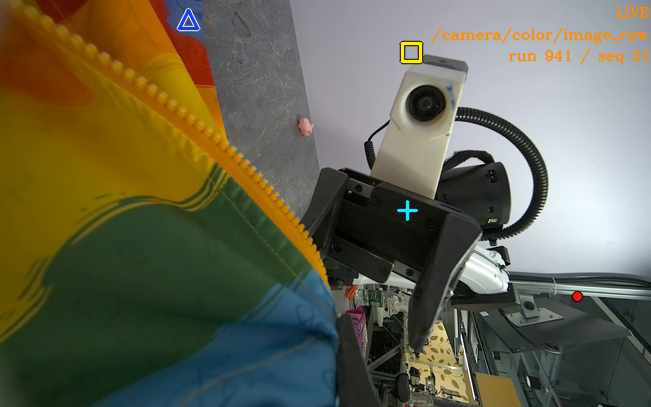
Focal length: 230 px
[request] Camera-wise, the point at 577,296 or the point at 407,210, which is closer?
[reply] The point at 407,210
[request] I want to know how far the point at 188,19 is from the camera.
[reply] Roughly 28.9 centimetres
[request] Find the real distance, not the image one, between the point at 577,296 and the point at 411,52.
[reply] Roughly 78.5 centimetres
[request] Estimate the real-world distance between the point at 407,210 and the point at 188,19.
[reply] Roughly 34.9 centimetres
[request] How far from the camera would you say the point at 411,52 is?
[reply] Roughly 58.0 centimetres
